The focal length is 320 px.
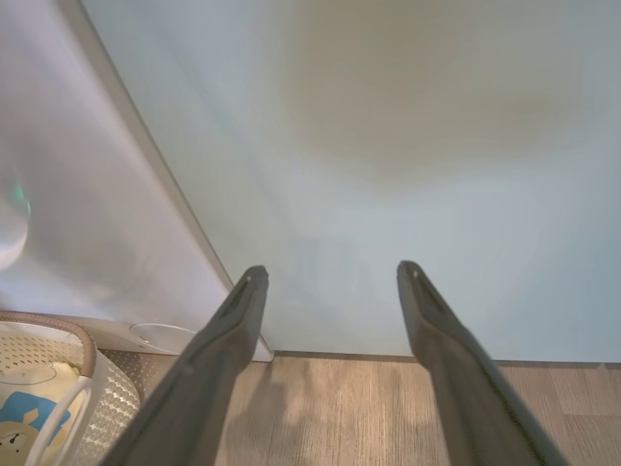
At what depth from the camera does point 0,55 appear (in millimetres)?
141

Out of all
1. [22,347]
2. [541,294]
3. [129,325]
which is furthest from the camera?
[22,347]

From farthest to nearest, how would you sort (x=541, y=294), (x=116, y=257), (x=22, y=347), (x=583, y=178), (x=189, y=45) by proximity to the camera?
(x=22, y=347)
(x=116, y=257)
(x=541, y=294)
(x=583, y=178)
(x=189, y=45)

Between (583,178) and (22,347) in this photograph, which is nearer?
(583,178)

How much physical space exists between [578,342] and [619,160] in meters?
0.251

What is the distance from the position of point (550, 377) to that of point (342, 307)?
1.150ft

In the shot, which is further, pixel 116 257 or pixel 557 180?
pixel 116 257

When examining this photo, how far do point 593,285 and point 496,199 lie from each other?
138mm

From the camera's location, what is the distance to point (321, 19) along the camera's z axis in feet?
0.374

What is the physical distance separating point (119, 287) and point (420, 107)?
0.299 metres

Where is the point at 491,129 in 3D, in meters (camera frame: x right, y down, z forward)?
(0.083, -0.047, 0.137)

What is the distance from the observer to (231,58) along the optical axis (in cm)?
12.9

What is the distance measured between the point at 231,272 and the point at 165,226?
0.202ft

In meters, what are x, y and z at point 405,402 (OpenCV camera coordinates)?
(0.126, 0.225, 0.405)

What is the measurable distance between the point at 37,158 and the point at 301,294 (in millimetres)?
198

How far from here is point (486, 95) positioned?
0.126m

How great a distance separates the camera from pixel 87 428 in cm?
32.9

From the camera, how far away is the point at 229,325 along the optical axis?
0.077 m

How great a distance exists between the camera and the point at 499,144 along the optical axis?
143mm

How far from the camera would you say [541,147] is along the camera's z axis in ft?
0.462

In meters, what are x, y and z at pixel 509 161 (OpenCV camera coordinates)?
(0.099, -0.036, 0.149)

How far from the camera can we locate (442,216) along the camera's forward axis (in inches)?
7.21

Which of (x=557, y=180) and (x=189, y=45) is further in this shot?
(x=557, y=180)
